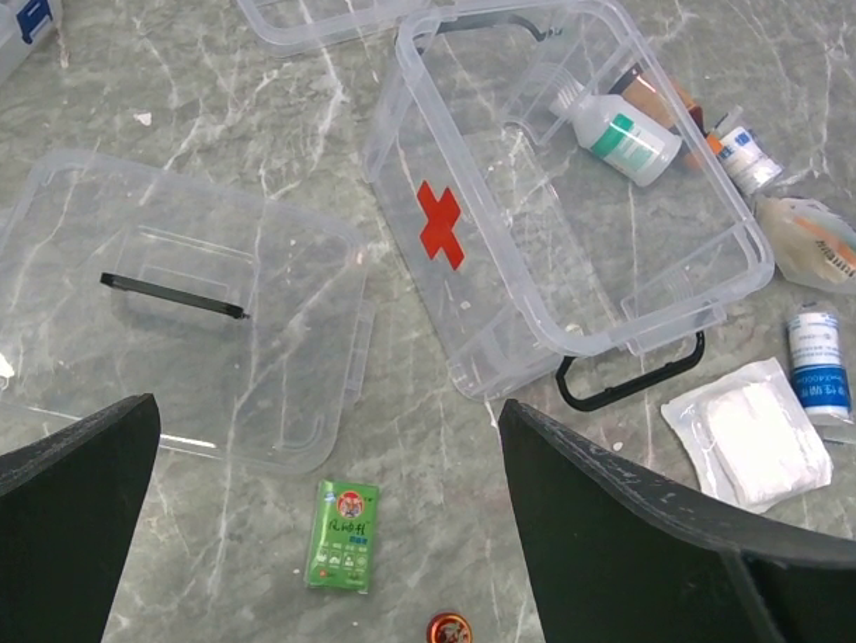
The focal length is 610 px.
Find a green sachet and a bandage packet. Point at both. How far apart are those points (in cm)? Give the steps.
Green sachet: at (343, 520), depth ≈ 34.1 cm
Bandage packet: at (740, 421), depth ≈ 42.6 cm
Difference in the image plane ≈ 28.4 cm
Depth difference = 42.6 − 34.1 = 8.5 cm
Distance = √(difference in the image plane² + depth difference²) = √(28.4² + 8.5²) = 29.6 cm
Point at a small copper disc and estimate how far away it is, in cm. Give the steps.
Pixel: (451, 635)
Opposite edges: (427, 637), (472, 637)
Apparent size = 472 − 427 = 45 px
Physical size ≈ 2.7 cm
Distance from the camera = focal length × physical size ÷ apparent size = 610 × 2.7 ÷ 45 = 36.6 cm
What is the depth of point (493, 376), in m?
0.363
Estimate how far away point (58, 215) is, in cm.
38.2
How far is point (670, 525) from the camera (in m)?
0.075
